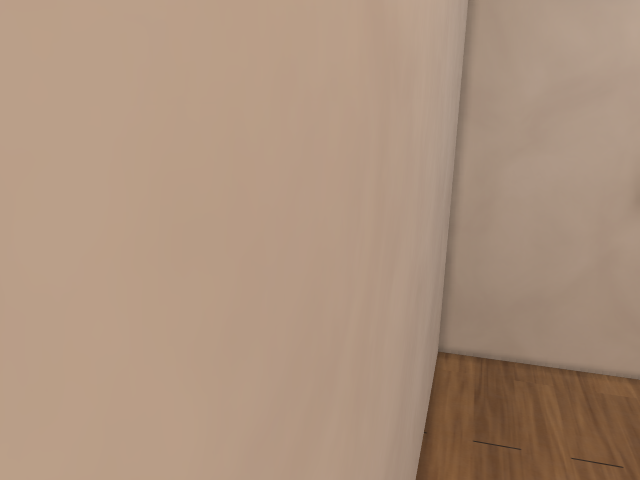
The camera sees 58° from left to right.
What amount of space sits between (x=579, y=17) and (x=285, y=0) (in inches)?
79.98

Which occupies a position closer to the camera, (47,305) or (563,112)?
(47,305)

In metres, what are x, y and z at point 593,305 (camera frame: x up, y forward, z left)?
(-0.246, 2.147, -1.026)

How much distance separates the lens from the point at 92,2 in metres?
0.119

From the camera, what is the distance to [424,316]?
128.8 centimetres

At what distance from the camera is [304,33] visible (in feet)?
0.848

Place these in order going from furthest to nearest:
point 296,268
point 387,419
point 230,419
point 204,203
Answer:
point 387,419 > point 296,268 > point 230,419 > point 204,203

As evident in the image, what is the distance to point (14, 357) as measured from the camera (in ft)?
0.352

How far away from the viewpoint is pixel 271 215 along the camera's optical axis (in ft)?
0.782

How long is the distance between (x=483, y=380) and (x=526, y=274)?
43.4 centimetres

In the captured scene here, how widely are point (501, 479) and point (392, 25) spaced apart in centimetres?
145.4

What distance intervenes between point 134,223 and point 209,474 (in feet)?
0.345

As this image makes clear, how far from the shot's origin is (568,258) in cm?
213.1

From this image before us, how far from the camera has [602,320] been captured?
84.71 inches

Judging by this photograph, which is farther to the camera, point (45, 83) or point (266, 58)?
point (266, 58)

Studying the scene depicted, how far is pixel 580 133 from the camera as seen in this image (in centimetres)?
201.9

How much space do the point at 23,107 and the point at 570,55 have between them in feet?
7.105

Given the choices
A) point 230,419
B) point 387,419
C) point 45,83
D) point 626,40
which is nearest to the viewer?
point 45,83

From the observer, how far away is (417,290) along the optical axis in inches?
40.32

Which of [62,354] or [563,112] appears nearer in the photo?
[62,354]

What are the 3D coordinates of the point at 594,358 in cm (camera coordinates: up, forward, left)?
(-45.4, 219.3, -105.2)

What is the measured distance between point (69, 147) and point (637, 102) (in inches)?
86.63

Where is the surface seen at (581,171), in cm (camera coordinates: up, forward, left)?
(24.5, 204.8, -93.5)
